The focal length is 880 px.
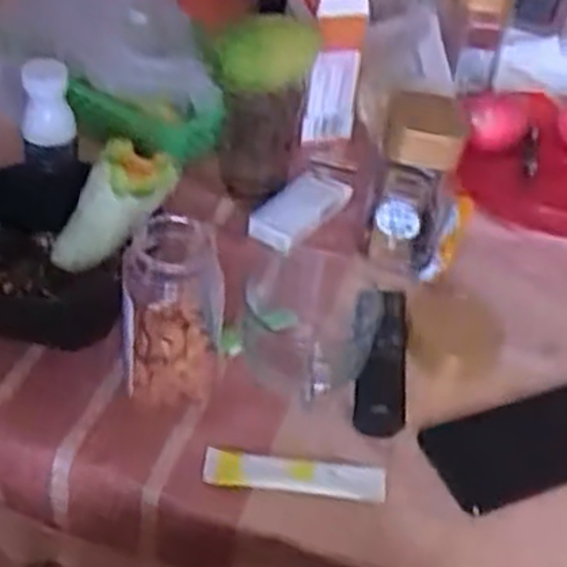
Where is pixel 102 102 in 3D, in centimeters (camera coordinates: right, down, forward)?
(-16.9, -16.9, 82.1)

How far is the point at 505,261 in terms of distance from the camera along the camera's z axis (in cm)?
82.8

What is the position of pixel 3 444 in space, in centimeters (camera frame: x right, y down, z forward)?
(-19.6, 11.2, 60.9)

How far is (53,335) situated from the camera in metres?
0.67

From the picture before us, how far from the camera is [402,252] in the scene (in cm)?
76.9

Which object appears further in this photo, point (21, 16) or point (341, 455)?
point (21, 16)

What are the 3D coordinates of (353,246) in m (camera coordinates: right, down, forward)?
(0.061, -0.033, 0.781)

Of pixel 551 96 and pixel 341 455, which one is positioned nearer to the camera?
pixel 341 455

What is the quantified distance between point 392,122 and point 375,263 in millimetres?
131

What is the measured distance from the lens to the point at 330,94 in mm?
891

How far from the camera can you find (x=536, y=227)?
32.76 inches

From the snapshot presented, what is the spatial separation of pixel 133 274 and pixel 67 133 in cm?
27.3

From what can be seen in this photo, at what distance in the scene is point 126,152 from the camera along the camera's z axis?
0.67m

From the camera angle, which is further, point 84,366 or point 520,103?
point 520,103

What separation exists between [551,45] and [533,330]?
1.479ft

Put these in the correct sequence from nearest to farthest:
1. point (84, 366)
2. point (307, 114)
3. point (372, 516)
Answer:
point (372, 516) → point (84, 366) → point (307, 114)

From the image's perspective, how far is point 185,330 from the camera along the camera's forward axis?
2.046ft

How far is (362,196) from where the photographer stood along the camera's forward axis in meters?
0.85

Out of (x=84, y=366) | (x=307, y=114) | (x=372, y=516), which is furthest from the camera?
(x=307, y=114)

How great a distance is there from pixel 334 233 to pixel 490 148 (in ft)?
0.68

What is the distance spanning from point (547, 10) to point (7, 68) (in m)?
0.70

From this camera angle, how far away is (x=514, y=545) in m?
0.58

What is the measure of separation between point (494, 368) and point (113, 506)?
0.30m
